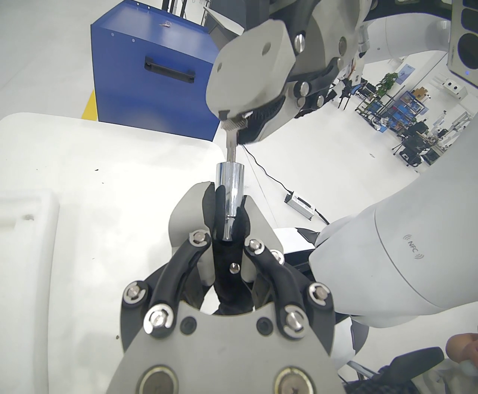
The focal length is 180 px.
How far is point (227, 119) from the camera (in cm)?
9.0
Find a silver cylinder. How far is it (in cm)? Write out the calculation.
Pixel: (229, 174)
Edge pixels: (229, 161), (229, 240)
Size in the image = 240 - 161 = 79 px
True size: about 5.0 cm
Depth = focal length * true size / size in the image = 180 * 5.0 / 79 = 11.4 cm
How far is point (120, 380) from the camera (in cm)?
4.5
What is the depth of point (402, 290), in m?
0.267
